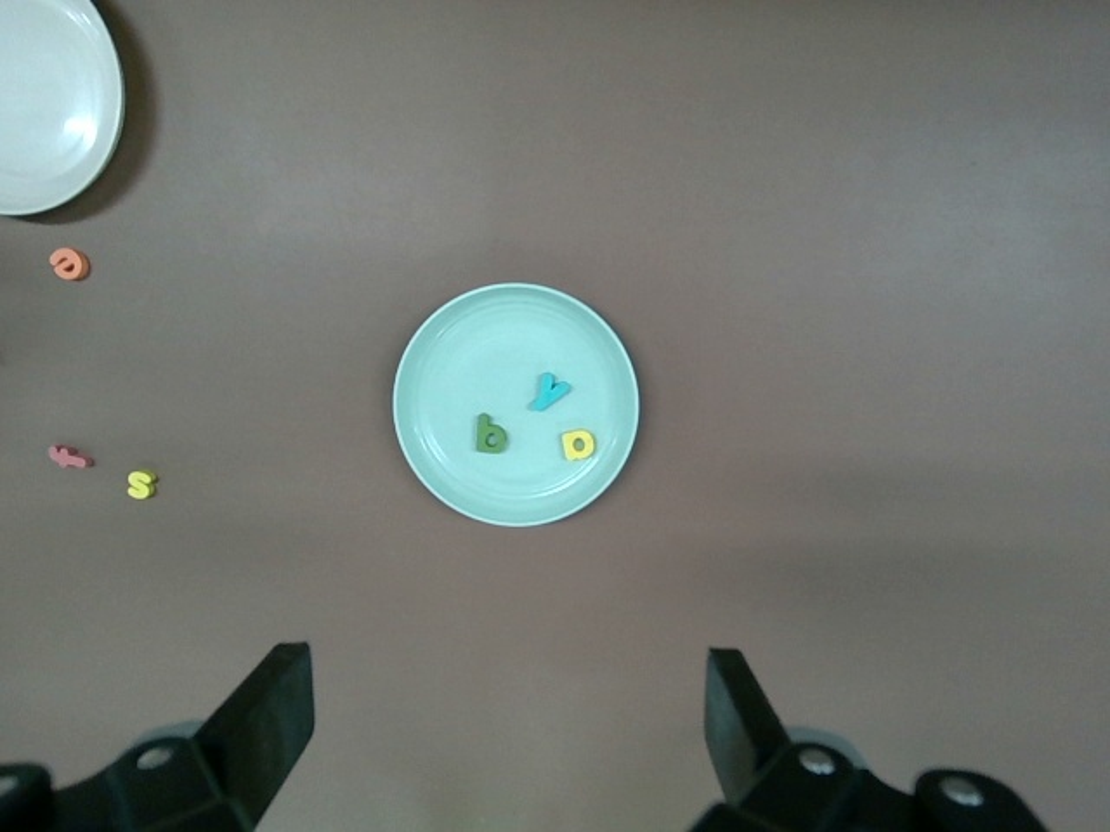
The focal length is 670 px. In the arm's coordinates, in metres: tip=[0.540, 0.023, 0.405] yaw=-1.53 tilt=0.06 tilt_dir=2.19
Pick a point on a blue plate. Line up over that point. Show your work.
Blue plate: at (514, 389)
Spot straight below the gripper: (564, 419)
Error right in the picture ≈ -0.041 m
Error up in the picture ≈ 0.027 m
Picture right, in the arm's axes = (cos(yaw), sin(yaw)) = (cos(-1.53), sin(-1.53)) = (0.041, -0.999)
Picture up, in the arm's axes = (-sin(yaw), cos(yaw)) = (0.999, 0.041)
Move = error right × picture right + error up × picture up = -0.041 × (0.041, -0.999) + 0.027 × (0.999, 0.041) = (0.025, 0.042) m
Target = tip + move = (0.540, 0.023) + (0.025, 0.042) = (0.565, 0.065) m
Length of the move = √(0.025² + 0.042²) = 0.049 m
Already lined up (within 0.02 m)? 0.049 ≥ 0.02, so no
